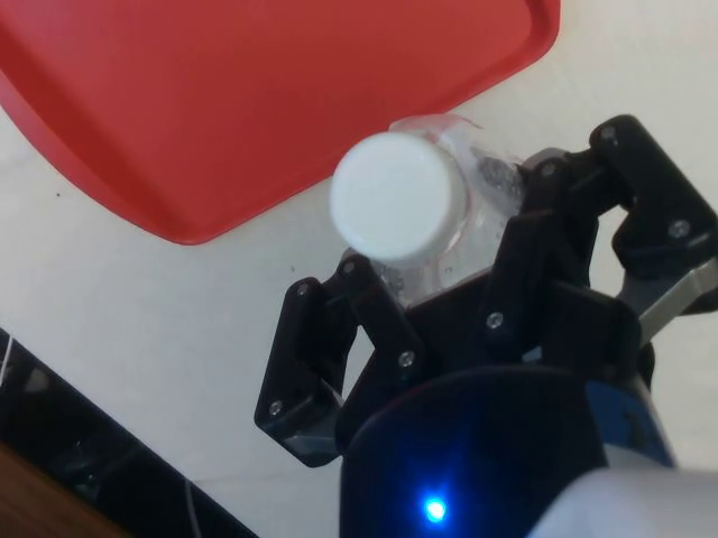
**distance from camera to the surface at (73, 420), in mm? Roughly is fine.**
about 1787 mm

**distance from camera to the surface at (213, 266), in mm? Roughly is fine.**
about 614 mm

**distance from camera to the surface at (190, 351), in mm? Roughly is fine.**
about 679 mm

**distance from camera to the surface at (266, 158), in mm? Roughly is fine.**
about 545 mm

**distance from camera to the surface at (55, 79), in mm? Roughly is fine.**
about 509 mm

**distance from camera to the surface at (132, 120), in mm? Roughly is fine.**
about 529 mm

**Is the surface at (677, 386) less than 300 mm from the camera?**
no

